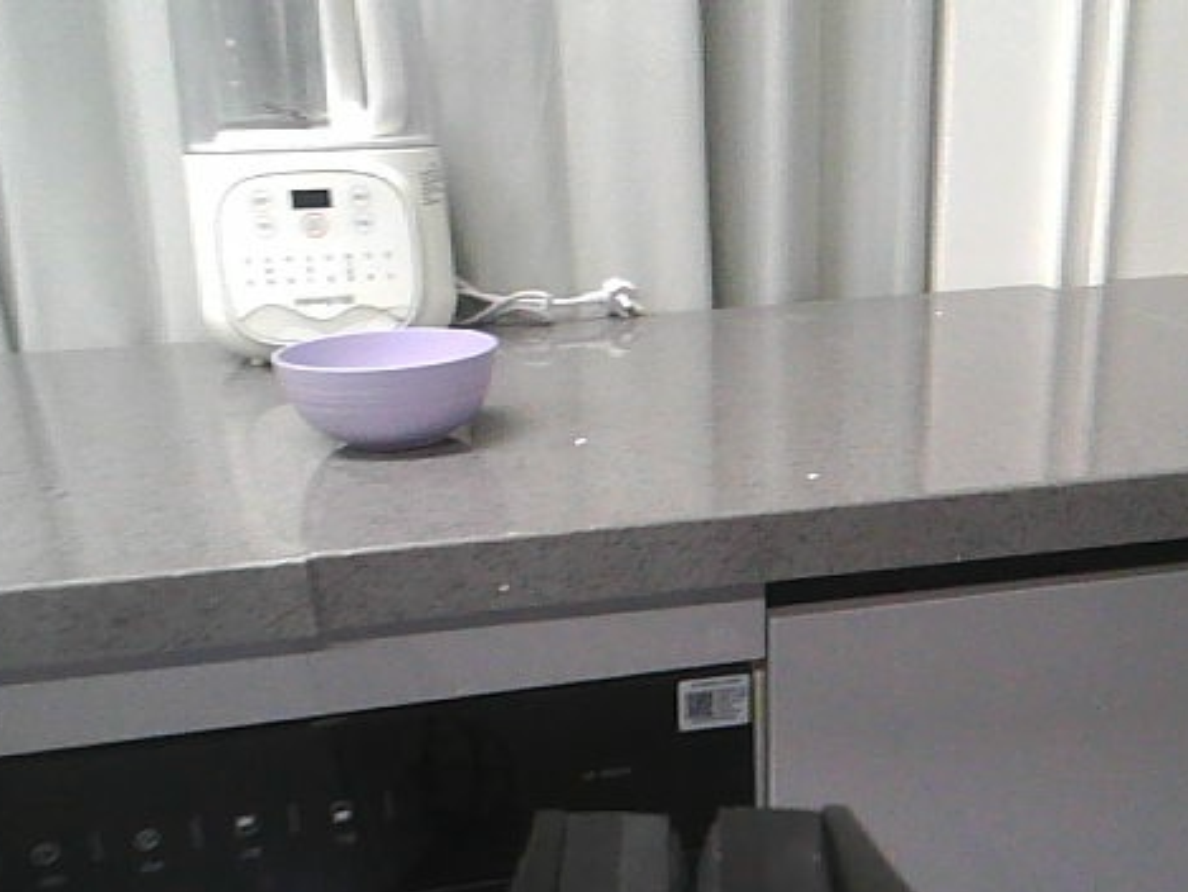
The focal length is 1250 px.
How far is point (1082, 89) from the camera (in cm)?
123.1
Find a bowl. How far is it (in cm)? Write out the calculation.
Location: (391, 391)
Endpoints: (290, 399), (487, 381)
Size in the image = √((487 - 290)² + (399 - 381)²) = 198 px
Real size ≈ 11.5 cm
Depth = focal length × real size / size in the image = 1250 × 11.5 / 198 = 72.6 cm
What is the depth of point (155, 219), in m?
1.131
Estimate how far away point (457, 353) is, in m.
0.816
